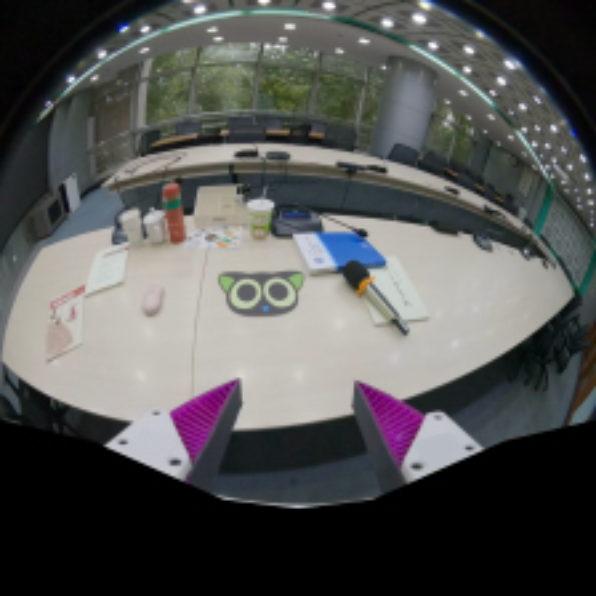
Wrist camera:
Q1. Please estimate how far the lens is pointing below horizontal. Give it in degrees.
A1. 47

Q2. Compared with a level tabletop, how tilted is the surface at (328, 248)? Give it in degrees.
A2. 1

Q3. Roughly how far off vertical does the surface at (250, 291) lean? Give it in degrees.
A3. 89

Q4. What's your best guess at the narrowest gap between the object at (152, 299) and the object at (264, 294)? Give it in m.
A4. 0.165

